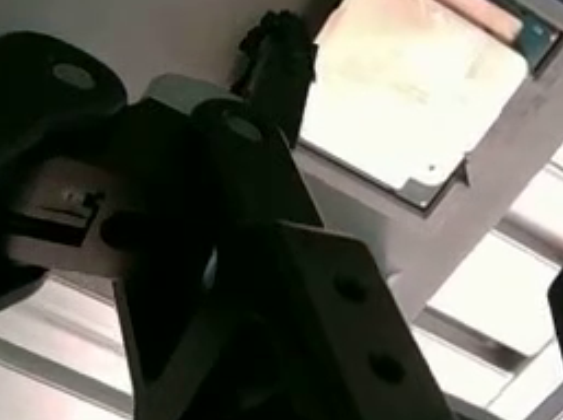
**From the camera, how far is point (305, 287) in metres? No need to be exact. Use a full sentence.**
Measured from the camera, point (305, 287) is 0.09 m away.

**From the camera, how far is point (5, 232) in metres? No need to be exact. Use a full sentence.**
Measured from the camera, point (5, 232) is 0.10 m away.

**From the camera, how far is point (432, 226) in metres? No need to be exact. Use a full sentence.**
Measured from the camera, point (432, 226) is 0.21 m away.

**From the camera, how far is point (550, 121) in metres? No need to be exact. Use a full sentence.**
Measured from the camera, point (550, 121) is 0.20 m away.

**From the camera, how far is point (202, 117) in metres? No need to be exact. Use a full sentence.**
Measured from the camera, point (202, 117) is 0.12 m away.

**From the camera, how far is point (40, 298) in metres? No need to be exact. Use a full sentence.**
Measured from the camera, point (40, 298) is 0.26 m away.

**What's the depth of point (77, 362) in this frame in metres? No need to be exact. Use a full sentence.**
From where the picture was taken, point (77, 362) is about 0.27 m away.

